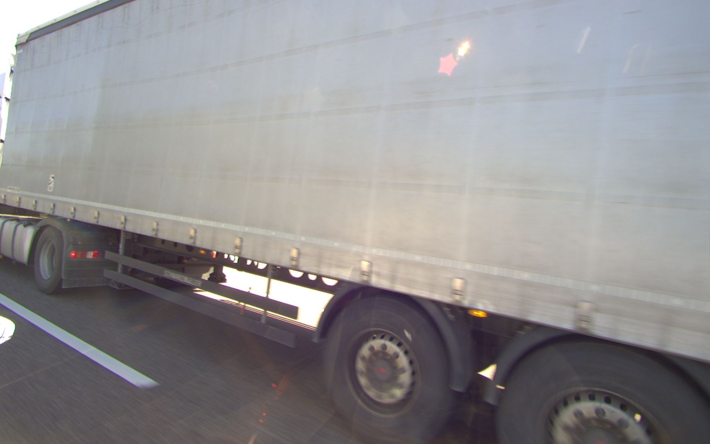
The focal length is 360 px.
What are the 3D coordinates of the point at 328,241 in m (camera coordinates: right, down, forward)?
(-0.21, 0.07, 2.74)

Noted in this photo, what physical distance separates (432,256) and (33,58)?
8131 millimetres

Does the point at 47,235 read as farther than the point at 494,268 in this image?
Yes

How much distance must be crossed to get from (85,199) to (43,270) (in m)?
1.53

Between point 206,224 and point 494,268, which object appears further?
point 206,224

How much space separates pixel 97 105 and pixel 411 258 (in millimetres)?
4840

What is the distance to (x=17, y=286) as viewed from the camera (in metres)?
5.76

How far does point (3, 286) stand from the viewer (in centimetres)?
562

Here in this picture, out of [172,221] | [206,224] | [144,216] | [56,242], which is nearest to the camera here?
[206,224]

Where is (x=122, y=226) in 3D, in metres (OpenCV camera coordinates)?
(-2.71, -0.06, 4.23)

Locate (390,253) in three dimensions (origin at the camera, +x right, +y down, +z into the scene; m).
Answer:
(0.22, 0.13, 2.41)

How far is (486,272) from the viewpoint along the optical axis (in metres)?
2.07

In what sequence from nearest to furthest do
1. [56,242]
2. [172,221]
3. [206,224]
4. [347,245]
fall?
[347,245] < [206,224] < [172,221] < [56,242]

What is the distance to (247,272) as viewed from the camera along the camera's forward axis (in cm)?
381

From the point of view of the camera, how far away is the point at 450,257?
217 centimetres

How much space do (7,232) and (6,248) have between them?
0.89 ft

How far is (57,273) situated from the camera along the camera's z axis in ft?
17.2

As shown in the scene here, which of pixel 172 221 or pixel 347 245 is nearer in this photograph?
pixel 347 245

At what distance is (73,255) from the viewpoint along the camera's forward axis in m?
4.90

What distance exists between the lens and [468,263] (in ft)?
6.96

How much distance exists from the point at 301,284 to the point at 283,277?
210 millimetres

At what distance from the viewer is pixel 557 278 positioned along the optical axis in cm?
190

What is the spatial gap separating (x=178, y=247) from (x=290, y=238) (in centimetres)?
173
